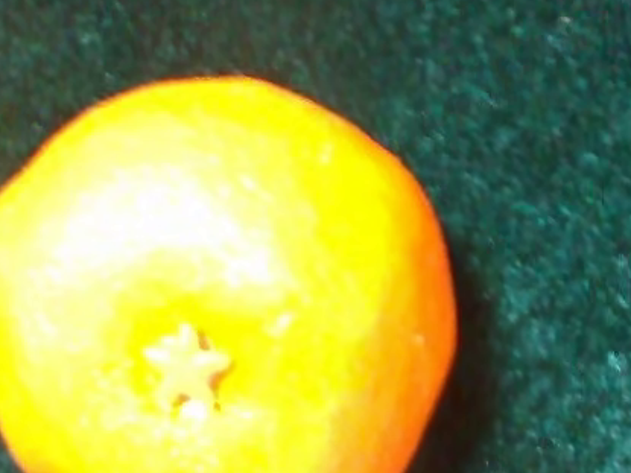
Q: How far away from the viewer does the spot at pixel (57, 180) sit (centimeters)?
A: 12.5 cm.
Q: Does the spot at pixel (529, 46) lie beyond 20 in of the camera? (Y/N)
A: N.
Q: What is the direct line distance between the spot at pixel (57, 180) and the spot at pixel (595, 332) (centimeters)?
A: 10.1 cm.
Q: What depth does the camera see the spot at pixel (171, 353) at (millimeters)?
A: 120 mm.
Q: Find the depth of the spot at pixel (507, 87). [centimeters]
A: 16.8 cm.
